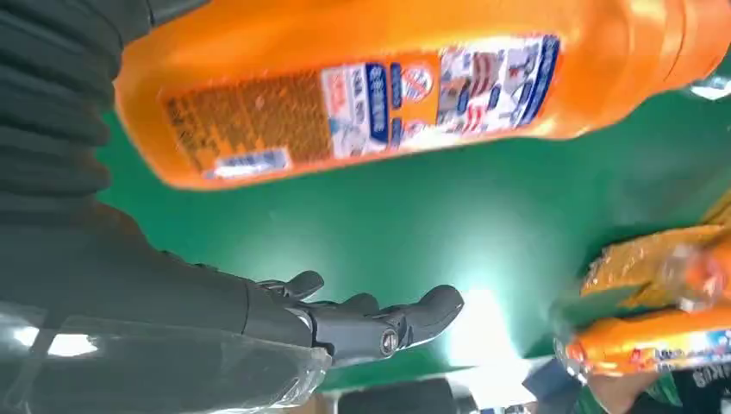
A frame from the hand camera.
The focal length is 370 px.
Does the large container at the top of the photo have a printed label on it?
Yes, it does

The surface at (119, 191) or the surface at (635, 65): which one is farther away from the camera? Use a full sentence.
Of the surface at (119, 191) and the surface at (635, 65), the more remote from the camera is the surface at (119, 191).

hey which is further back, the surface at (286, 170) or the orange detergent bottle @ (387, 95)
Use a full sentence.
From the camera's viewpoint, the farther of the surface at (286, 170) and the orange detergent bottle @ (387, 95) is the surface at (286, 170).

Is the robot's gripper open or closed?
Open

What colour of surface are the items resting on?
A green surface

